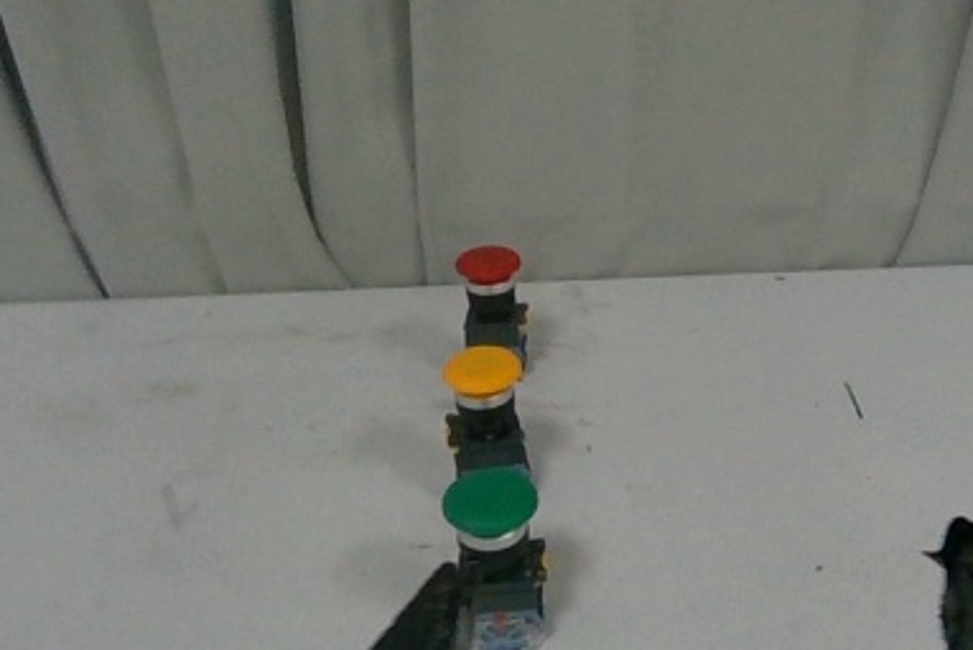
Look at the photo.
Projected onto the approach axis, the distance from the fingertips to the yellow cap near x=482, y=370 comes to 34 centimetres.
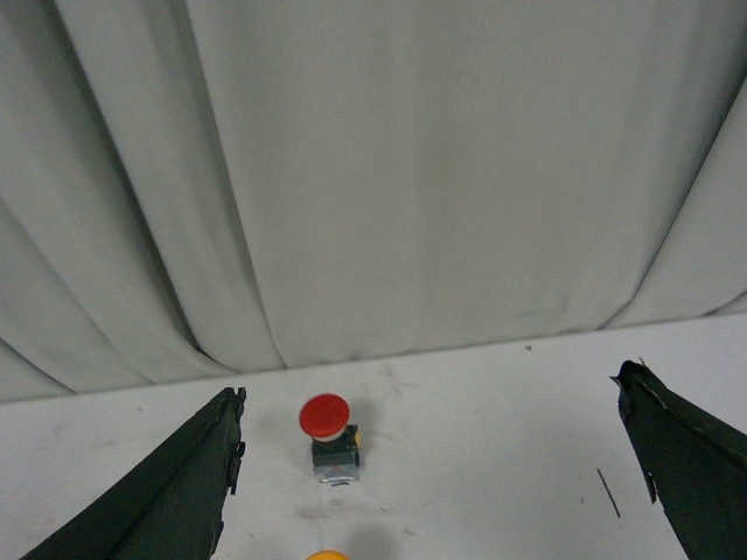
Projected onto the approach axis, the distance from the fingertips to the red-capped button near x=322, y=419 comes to 17 centimetres.
